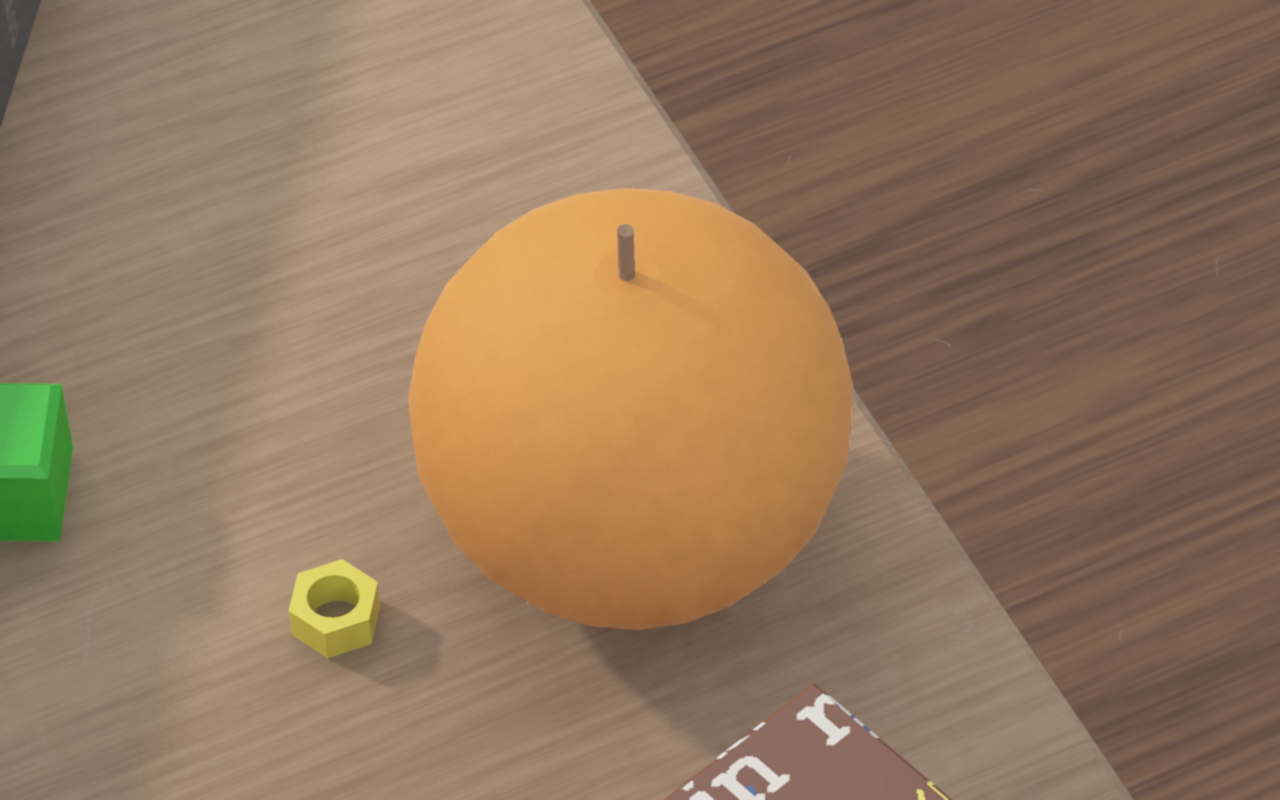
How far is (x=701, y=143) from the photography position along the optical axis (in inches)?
67.39

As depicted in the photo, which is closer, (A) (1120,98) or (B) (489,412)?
(B) (489,412)

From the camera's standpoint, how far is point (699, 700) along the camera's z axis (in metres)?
0.722

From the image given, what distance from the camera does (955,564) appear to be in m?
0.738

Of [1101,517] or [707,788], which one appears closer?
[707,788]

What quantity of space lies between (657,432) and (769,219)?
100.6 cm

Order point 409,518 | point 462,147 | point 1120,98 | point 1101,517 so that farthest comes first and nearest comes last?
point 1120,98
point 1101,517
point 462,147
point 409,518

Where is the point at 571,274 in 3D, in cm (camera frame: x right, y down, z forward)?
(-1.0, -1.9, 69.5)

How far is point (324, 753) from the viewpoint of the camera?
717 millimetres

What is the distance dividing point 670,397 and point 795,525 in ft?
0.106

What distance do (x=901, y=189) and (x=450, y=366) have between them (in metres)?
1.007

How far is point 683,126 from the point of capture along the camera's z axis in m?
1.717

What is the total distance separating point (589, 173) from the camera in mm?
792

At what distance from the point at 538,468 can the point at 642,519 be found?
0.017m

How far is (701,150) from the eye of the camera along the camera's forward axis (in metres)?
1.709

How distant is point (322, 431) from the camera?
75.8 centimetres

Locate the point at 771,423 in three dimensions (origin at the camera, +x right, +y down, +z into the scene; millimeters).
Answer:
(20, 4, 691)
